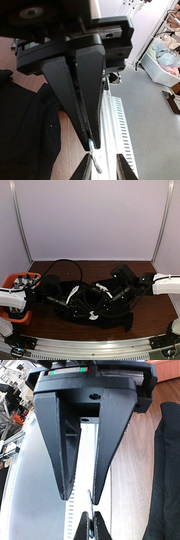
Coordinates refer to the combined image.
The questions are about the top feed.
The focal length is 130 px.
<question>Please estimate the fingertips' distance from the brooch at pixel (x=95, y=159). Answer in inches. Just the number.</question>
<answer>0.3</answer>
